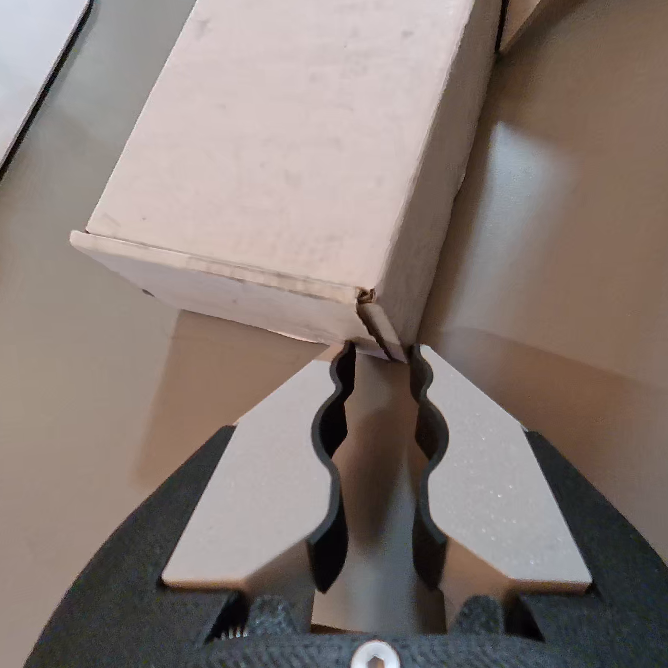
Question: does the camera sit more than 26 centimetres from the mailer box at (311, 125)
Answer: no

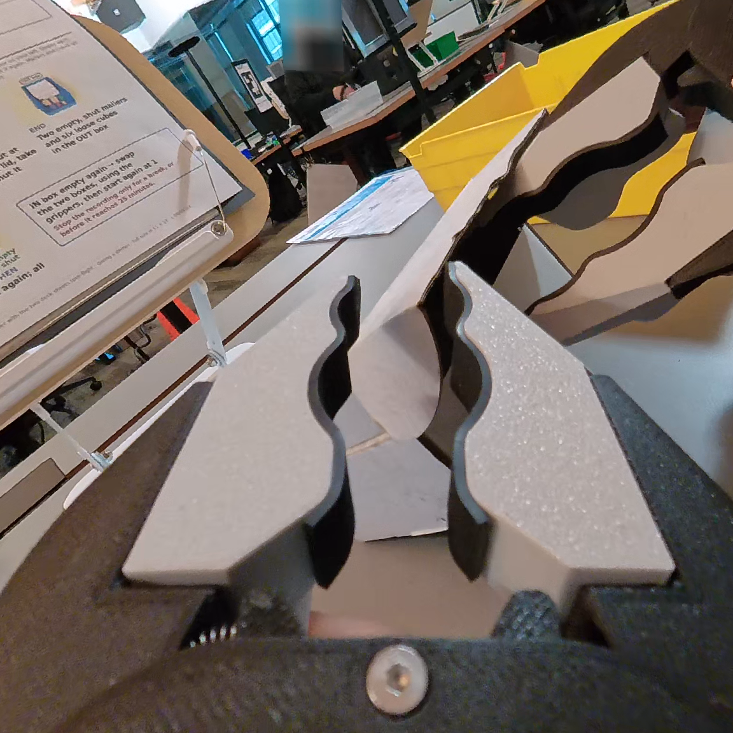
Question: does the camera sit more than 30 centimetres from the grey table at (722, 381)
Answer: no

